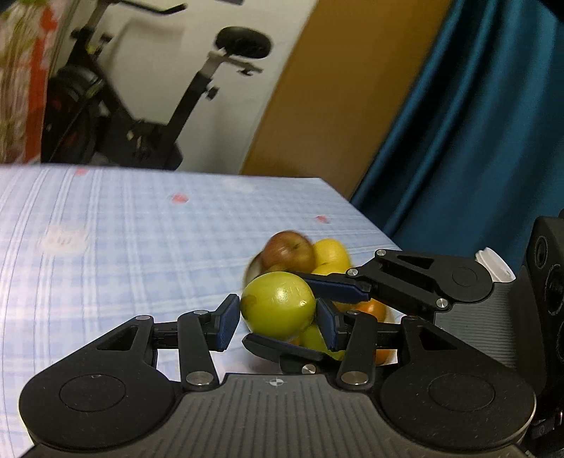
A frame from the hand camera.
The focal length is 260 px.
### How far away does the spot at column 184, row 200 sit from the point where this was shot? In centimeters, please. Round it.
36 centimeters

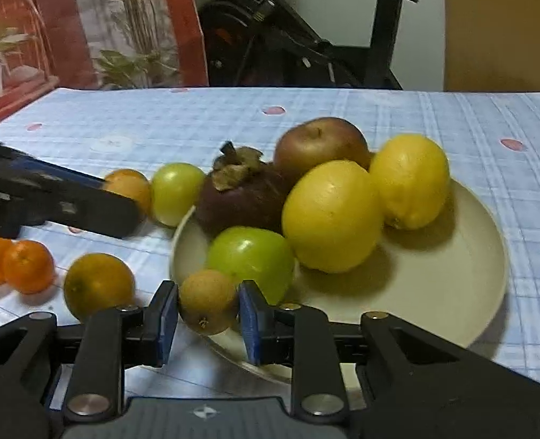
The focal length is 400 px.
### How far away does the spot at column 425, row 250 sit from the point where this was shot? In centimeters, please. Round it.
24 centimeters

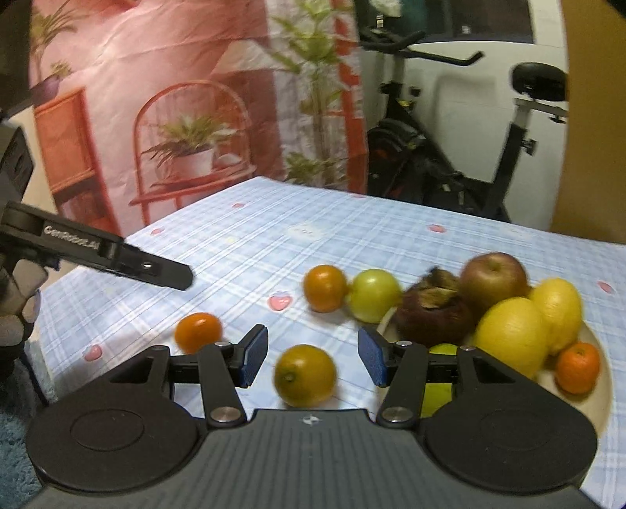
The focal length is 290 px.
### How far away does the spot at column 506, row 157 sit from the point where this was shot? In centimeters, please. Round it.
74 centimeters

